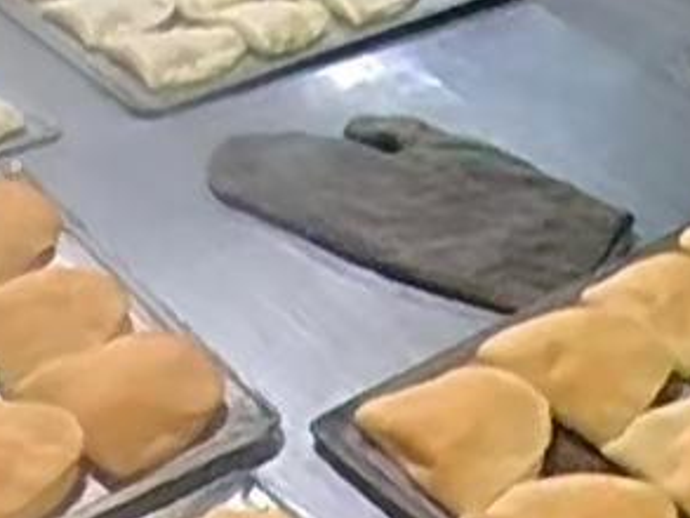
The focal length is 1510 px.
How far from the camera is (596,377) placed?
2.945 ft

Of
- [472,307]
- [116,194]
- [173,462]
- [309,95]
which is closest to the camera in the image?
[173,462]

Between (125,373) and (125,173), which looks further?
(125,173)

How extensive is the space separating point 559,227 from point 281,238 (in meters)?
0.19

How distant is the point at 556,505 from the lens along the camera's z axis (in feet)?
2.69

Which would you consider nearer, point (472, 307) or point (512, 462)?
point (512, 462)

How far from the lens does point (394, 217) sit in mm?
1034

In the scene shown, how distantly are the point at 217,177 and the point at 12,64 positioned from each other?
0.26 m

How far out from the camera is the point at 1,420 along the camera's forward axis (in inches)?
33.26

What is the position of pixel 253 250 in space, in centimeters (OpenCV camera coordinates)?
(-6.1, -0.6, 100.9)

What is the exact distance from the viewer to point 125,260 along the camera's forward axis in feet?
3.23

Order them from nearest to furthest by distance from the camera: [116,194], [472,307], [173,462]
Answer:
[173,462], [472,307], [116,194]

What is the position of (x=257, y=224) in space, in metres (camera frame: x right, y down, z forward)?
(-0.060, -0.024, 1.038)

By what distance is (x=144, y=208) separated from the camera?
3.452 feet

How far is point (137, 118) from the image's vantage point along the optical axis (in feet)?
3.79

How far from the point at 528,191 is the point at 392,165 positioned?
0.320 ft

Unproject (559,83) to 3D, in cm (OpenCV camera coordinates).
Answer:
(17.9, -14.7, 127.2)

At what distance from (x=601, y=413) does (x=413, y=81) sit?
0.44 metres

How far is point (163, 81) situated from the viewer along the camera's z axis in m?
1.19

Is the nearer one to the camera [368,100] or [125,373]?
[125,373]

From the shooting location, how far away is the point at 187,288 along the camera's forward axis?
97.6cm

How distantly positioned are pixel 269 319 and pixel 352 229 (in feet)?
0.35

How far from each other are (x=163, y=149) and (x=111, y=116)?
0.06 m
